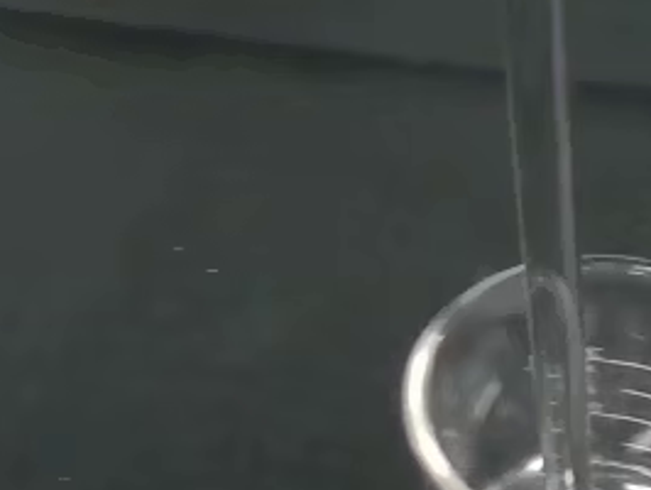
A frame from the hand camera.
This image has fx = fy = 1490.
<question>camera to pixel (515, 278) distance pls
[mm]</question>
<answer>280</answer>
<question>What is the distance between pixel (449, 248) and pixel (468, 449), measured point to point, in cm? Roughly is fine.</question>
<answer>14</answer>
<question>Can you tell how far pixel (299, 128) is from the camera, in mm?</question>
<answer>468</answer>
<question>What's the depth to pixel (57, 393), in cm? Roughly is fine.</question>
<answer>40</answer>
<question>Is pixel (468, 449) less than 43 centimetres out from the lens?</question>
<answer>Yes</answer>
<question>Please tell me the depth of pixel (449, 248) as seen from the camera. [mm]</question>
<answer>423</answer>
